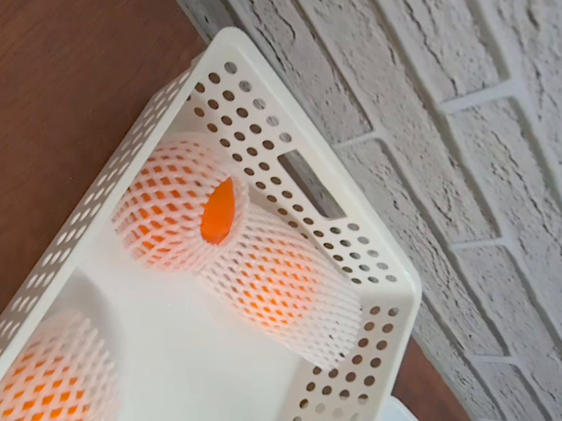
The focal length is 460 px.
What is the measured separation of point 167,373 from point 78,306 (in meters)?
0.083

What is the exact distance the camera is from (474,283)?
514 mm

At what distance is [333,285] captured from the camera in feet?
1.244

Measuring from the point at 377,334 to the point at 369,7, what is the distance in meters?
0.229

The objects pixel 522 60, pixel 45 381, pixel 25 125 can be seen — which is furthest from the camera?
pixel 522 60

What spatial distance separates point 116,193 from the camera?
23.3 centimetres

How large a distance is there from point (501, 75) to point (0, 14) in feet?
1.086

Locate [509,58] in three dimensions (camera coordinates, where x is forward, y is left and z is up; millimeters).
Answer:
(358, -138, 89)

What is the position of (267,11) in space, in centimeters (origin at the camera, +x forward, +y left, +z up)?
(38.9, 1.6, 14.6)

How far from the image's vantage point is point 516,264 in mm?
477

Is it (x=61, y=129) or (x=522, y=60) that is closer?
(x=61, y=129)

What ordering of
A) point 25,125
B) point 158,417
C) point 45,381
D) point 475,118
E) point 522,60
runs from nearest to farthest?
1. point 45,381
2. point 25,125
3. point 158,417
4. point 522,60
5. point 475,118

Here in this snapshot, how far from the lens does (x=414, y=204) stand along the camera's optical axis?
18.61 inches

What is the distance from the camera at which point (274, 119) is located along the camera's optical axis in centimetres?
33.5

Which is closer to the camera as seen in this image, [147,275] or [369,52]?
[147,275]

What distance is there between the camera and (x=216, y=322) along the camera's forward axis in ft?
1.171

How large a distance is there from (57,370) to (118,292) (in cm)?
8.6

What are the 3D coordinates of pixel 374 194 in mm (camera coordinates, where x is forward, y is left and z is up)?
(481, -80, 12)

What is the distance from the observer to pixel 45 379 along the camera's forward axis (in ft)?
0.677

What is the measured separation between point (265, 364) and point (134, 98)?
0.227 metres

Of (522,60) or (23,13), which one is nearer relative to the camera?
(23,13)

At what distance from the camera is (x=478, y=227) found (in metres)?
0.463

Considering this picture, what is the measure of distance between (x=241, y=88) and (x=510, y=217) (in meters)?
0.255
